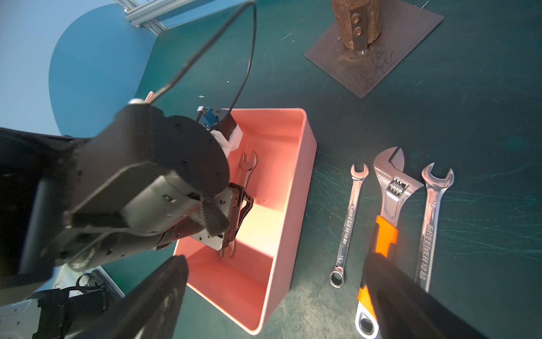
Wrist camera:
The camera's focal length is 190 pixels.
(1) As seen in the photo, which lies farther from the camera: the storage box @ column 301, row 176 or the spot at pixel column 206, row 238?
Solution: That's the storage box @ column 301, row 176.
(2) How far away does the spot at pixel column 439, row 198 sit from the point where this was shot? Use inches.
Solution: Estimated at 8.5 inches.
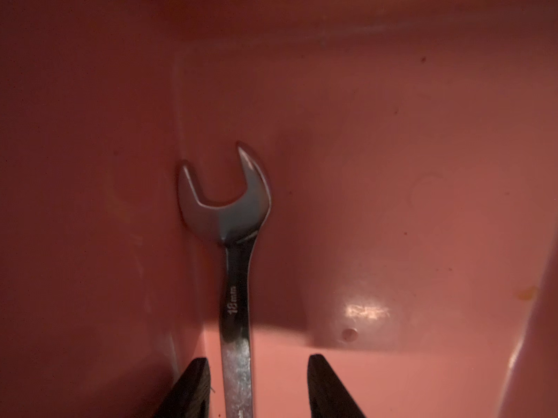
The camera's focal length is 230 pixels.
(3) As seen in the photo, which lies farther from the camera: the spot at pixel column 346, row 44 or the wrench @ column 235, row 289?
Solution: That's the wrench @ column 235, row 289.
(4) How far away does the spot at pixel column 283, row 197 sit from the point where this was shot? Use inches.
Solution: Estimated at 3.7 inches.
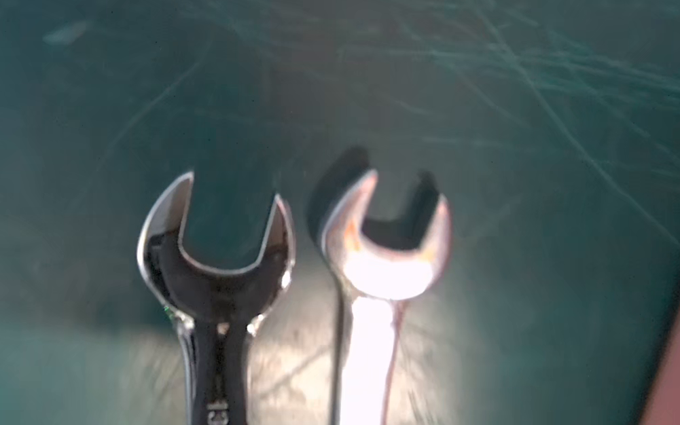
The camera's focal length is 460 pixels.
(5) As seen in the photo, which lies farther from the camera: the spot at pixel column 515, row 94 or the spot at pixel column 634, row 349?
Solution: That's the spot at pixel column 634, row 349.
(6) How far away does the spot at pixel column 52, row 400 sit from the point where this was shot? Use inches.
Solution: Estimated at 4.4 inches.
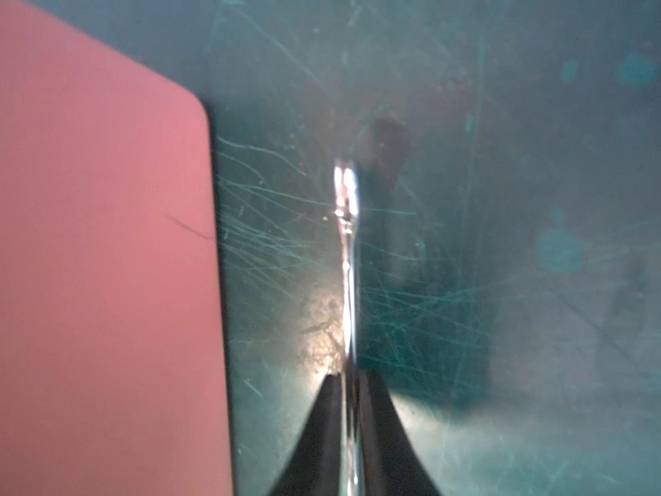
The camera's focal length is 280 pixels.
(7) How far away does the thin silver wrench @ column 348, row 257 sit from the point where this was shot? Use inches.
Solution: Estimated at 3.7 inches.
